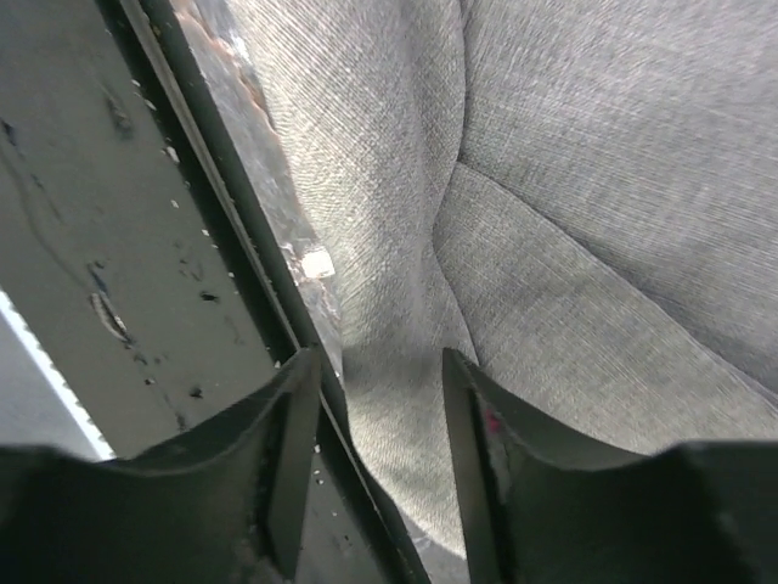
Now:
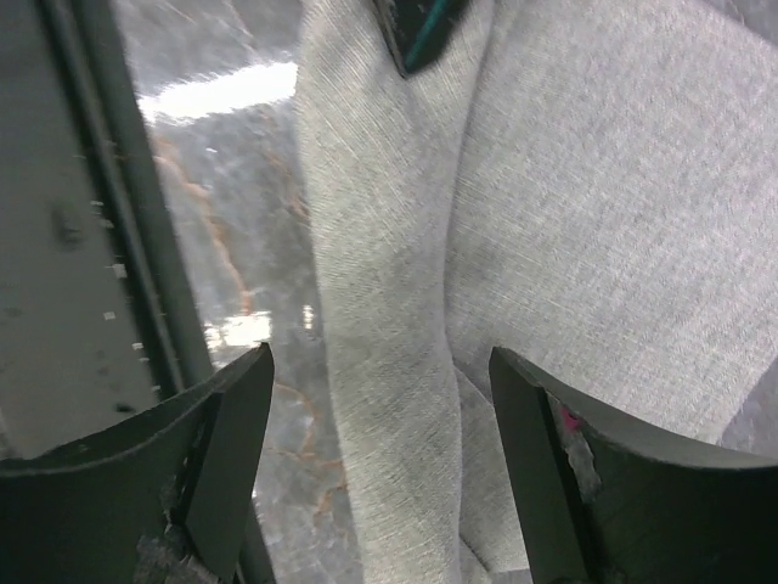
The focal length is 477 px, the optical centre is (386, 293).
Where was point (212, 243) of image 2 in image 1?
[250, 109]
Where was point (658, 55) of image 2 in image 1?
out of view
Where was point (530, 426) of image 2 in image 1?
on the gripper
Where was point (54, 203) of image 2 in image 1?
[101, 91]
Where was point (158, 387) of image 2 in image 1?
[233, 274]
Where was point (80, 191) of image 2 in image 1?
[119, 73]
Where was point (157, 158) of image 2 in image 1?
[177, 17]
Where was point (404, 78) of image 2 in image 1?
moved
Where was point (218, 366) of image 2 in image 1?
[283, 248]
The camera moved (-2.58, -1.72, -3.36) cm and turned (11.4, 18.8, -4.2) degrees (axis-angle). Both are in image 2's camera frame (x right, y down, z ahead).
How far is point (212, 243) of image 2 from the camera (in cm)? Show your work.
In image 1: (250, 109)
Lens distortion: small
Without the rotation = (250, 109) rotated by (-11.4, -18.8, 4.2) degrees = (84, 176)
Shift in x = 84 − 212 = -128 px
Pixels from centre = 84 − 386 = -302 px
Depth = (focal length × move right − pixels from centre × move ahead) / shift = (477 × (-2.58) − (-302) × (-3.36)) / (-128) = (-1230.66 − 1014.72) / (-128) = -2245.38 / (-128) = 17.5 cm
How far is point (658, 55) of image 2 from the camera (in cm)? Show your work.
In image 1: out of view, so can't triangulate
Depth by eye ≈ 17.1 cm
